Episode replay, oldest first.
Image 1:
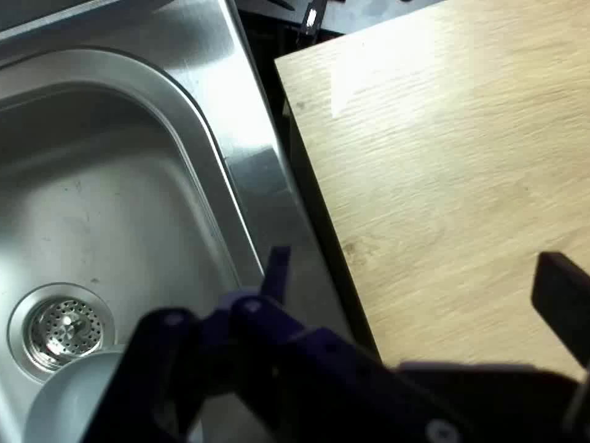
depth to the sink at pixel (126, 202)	51.2 centimeters
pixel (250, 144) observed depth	37.5 centimeters
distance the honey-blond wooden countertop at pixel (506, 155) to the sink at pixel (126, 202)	39.2 centimeters
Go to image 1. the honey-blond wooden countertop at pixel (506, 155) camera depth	36.4 centimeters
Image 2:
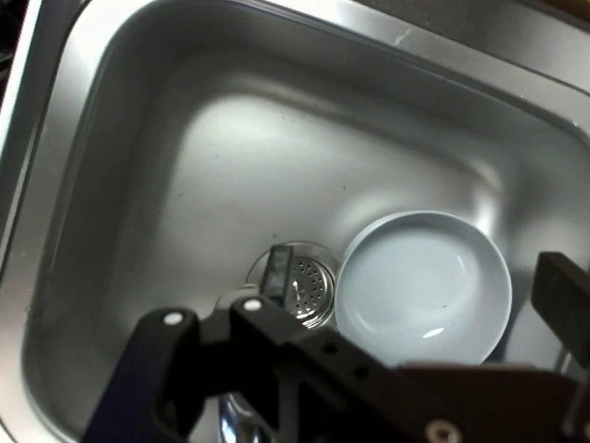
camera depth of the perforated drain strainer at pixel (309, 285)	49.0 centimeters
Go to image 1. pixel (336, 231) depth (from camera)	36.4 centimeters
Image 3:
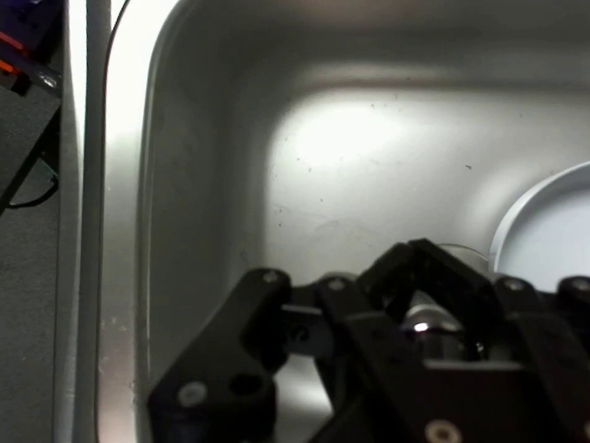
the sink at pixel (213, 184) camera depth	36.4 centimeters
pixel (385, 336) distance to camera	9.5 centimeters
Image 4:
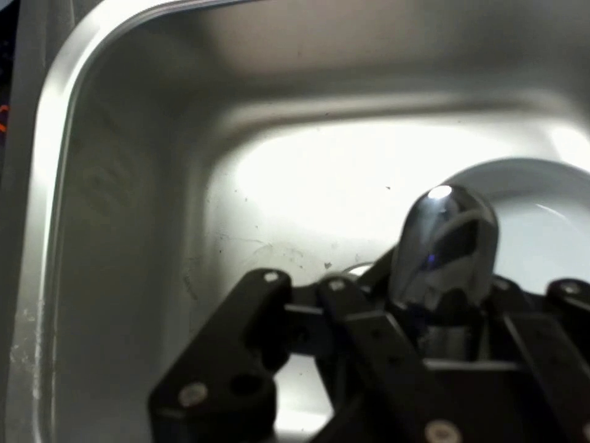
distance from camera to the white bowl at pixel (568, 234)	35.2 centimeters
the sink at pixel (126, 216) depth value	38.4 centimeters
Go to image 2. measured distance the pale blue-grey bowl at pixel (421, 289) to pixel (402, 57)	27.0 centimeters
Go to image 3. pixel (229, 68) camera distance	34.9 centimeters
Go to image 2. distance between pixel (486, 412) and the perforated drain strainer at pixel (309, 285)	41.0 centimeters
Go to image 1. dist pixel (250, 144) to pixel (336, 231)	10.1 centimeters
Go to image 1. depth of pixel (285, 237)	37.6 centimeters
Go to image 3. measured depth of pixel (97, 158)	26.8 centimeters
